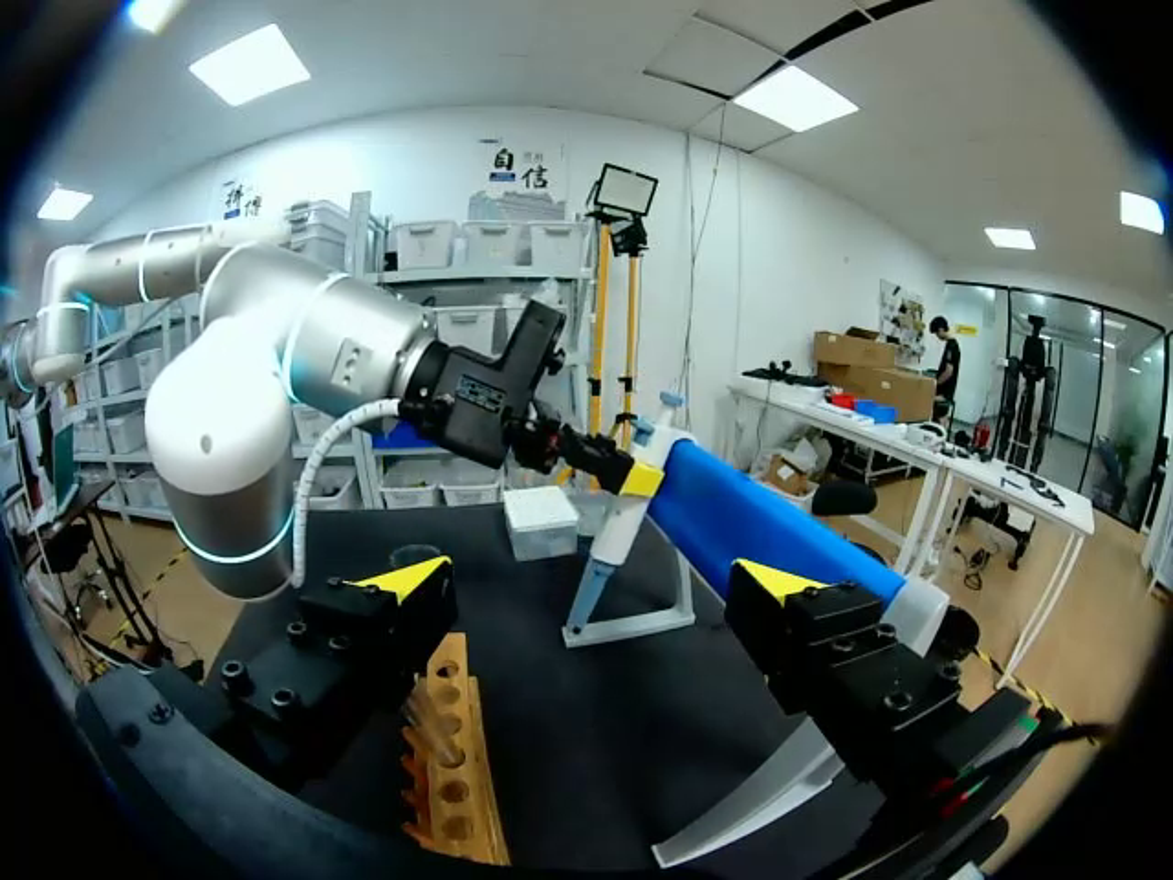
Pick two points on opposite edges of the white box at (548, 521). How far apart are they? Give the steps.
Physical size ≈ 10.6 cm
Edges: (508, 526), (577, 519)
Size in the image = √((577 - 508)² + (526 - 519)²) = 69 px
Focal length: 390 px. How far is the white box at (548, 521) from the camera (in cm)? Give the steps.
Distance from the camera = focal length · physical size / size in the image = 390 · 10.6 / 69 = 59.9 cm
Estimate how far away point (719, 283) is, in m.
2.55
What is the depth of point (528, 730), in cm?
28.2
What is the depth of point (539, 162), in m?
2.00
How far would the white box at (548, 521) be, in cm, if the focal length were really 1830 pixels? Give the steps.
Distance from the camera = focal length · physical size / size in the image = 1830 · 10.6 / 69 = 281.1 cm
